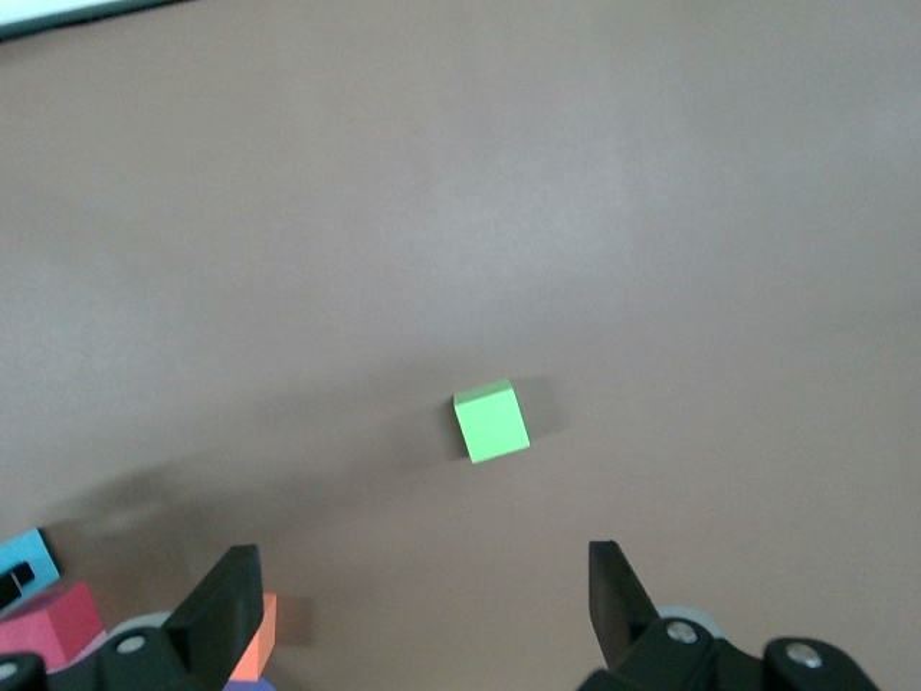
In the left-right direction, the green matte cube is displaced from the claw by 3.7 centimeters to the right.
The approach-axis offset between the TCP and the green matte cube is 38.0 centimeters.
